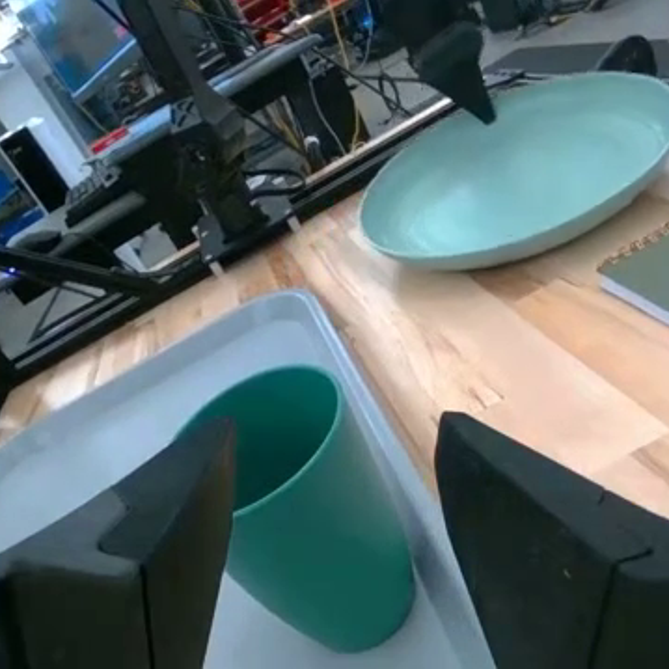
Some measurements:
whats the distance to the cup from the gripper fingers 117 millimetres.
